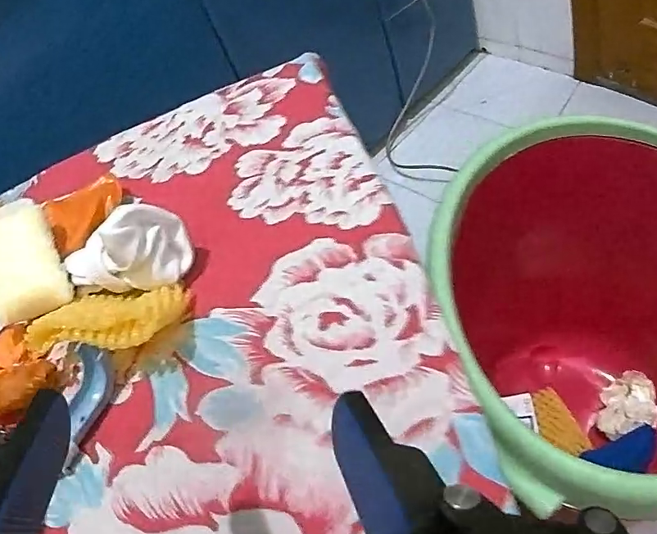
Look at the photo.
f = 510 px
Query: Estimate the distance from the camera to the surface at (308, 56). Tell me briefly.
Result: The depth is 42.7 cm.
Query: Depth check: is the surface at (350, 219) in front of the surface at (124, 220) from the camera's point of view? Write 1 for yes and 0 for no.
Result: 0
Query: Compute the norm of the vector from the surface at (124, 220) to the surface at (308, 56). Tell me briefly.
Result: About 26.5 cm, straight-line.
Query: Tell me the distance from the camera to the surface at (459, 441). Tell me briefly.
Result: That's 18.6 cm.
